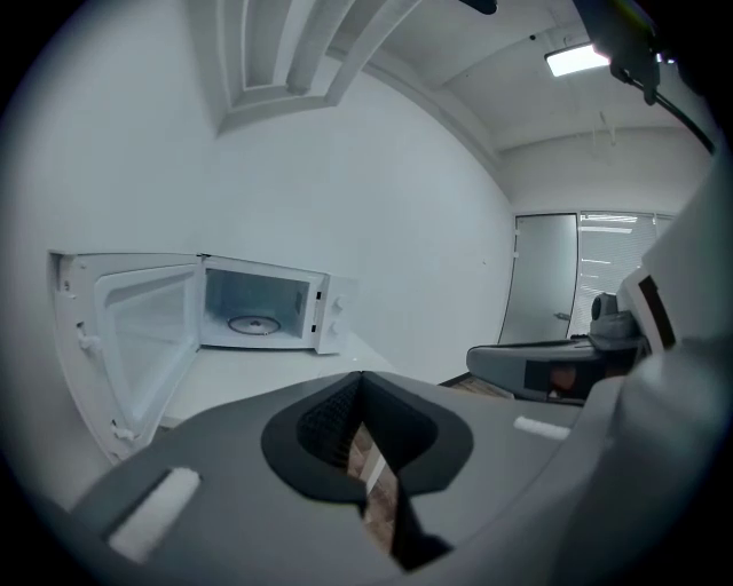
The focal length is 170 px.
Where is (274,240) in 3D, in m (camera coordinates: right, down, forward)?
(-0.404, -0.228, 0.711)

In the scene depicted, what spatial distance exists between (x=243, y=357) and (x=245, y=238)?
1.714 ft

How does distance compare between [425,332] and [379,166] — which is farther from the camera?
[425,332]

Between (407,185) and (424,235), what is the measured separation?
355mm

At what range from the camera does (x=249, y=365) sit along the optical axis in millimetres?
364

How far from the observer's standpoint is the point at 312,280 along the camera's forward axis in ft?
1.549

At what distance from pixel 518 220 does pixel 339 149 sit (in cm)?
275.8

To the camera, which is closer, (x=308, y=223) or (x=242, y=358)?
(x=242, y=358)

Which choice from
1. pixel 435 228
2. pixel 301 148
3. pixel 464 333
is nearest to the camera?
pixel 301 148

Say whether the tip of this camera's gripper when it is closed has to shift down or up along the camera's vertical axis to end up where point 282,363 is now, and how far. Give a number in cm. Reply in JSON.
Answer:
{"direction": "down", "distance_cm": 14.0}

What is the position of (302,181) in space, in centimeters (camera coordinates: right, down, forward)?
(-29.6, -53.4, 72.7)

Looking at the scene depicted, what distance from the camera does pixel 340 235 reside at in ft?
2.818

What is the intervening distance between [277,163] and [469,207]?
159.2 centimetres

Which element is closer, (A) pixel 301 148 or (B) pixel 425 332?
(A) pixel 301 148

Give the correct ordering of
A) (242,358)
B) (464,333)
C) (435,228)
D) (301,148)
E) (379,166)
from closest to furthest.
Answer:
1. (242,358)
2. (301,148)
3. (379,166)
4. (435,228)
5. (464,333)

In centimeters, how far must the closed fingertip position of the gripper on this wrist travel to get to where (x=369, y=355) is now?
50.2

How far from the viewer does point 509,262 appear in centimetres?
201.9

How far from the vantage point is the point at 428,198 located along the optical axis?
1127 mm

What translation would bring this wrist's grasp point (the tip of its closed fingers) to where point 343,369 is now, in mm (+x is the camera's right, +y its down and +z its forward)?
(-67, 164, 346)

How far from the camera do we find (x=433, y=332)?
4.345 feet

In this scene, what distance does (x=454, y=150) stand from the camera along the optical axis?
1236mm

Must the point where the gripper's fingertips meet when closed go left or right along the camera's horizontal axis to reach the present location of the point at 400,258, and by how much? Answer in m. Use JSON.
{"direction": "right", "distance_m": 0.220}

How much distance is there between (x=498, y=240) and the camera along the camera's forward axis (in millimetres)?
1774

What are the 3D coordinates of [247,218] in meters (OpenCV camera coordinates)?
(-0.509, -0.323, 0.641)

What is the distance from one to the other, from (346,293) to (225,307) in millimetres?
490

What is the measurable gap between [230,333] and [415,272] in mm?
1056

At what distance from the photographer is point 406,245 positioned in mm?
1074
